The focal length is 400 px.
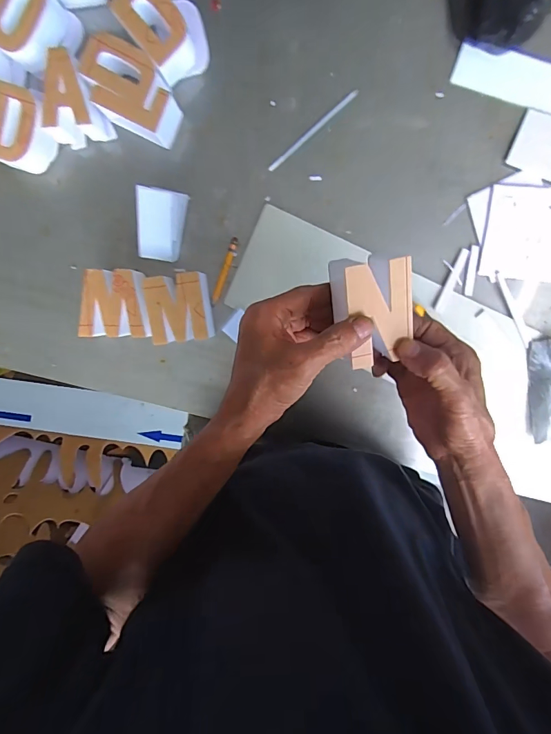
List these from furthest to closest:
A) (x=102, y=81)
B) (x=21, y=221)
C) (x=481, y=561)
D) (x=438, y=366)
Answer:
(x=21, y=221) > (x=102, y=81) > (x=481, y=561) > (x=438, y=366)

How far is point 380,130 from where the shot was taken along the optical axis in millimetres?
480

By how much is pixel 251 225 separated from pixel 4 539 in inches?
41.84

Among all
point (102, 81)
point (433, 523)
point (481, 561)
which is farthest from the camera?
point (102, 81)

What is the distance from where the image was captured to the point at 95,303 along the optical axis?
488 millimetres

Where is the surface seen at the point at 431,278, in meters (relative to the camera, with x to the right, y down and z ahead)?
(0.199, -0.113, 0.506)

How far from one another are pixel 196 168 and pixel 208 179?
0.02 metres

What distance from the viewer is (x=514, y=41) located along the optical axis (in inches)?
17.90

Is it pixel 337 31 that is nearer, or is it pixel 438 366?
pixel 438 366

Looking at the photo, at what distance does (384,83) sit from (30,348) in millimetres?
570

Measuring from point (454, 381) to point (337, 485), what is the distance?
0.440 feet

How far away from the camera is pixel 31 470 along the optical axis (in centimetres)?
125.5

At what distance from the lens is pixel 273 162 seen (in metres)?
0.49

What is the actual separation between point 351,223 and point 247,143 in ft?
0.53

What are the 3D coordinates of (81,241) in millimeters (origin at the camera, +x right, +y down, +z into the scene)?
(-257, -166, 523)

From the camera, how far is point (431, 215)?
0.50 meters

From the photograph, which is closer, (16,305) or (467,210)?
(467,210)

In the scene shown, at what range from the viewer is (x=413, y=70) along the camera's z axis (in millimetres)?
469

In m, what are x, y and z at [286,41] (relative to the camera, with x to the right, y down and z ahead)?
(0.014, -0.392, 0.477)

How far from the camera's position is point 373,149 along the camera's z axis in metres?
0.48

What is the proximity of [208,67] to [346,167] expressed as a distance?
209 millimetres

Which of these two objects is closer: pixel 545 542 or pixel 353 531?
pixel 353 531

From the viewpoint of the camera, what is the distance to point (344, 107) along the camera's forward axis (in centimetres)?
47.8
